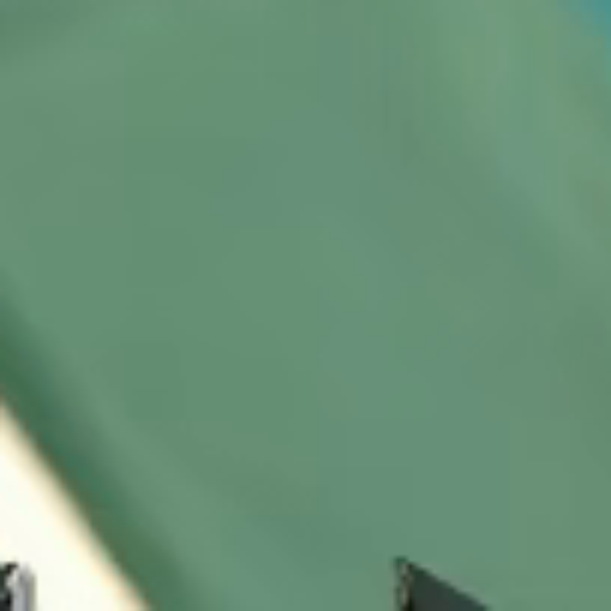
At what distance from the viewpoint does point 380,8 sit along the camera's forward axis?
0.552 metres

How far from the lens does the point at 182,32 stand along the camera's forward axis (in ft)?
1.794

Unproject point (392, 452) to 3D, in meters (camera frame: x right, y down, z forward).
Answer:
(0.030, 0.051, 0.478)

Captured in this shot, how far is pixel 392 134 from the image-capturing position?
53.1cm

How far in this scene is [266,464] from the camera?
473 mm

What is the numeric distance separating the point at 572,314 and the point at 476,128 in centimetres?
8.1

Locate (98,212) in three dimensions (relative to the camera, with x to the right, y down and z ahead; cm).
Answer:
(-7.7, -3.5, 51.1)

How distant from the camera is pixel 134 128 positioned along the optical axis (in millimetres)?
528

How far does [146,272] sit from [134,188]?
0.116 ft

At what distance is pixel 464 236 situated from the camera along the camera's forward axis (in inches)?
20.29

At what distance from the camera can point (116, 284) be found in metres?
0.499

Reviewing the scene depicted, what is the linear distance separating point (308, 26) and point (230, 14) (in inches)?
1.23

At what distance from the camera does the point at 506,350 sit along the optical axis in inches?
19.60

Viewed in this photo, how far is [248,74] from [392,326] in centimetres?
11.8

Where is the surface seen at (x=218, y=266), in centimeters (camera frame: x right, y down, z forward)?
(-3.2, -1.4, 50.4)

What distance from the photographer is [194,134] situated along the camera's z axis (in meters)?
0.528

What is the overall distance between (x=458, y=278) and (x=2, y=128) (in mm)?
181

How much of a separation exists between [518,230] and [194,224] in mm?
118
